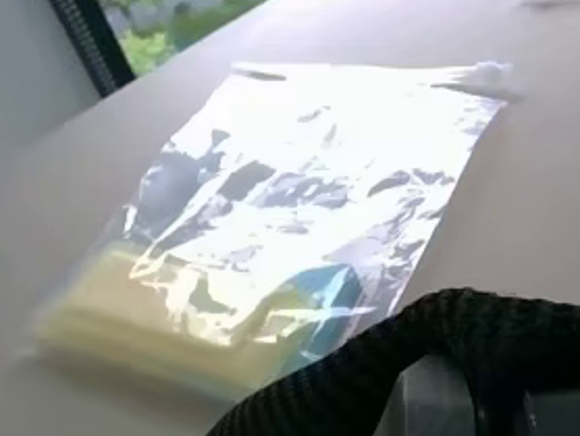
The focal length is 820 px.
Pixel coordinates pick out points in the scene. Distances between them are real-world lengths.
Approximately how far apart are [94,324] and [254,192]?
0.096 metres

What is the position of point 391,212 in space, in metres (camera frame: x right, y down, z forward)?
(0.045, -0.002, 0.360)

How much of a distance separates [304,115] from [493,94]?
0.097 m

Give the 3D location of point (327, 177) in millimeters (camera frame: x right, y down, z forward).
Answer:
(18, -19, 389)

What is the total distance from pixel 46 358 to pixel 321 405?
0.268m

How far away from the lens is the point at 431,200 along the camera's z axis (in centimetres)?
35.9

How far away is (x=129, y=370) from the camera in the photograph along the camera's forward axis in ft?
1.104

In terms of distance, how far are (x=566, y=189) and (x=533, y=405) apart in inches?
11.00

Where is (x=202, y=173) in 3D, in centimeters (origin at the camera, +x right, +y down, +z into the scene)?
(-4.1, -2.1, 41.6)

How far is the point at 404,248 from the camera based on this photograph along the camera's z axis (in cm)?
34.3

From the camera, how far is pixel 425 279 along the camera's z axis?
328mm

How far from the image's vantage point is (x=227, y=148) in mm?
427

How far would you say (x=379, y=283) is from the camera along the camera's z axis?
333mm

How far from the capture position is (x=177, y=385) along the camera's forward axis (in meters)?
0.325

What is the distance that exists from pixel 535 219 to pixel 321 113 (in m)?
0.140

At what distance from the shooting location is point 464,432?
0.073 meters

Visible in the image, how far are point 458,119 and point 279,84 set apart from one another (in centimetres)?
11.2

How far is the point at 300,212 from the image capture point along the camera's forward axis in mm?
374
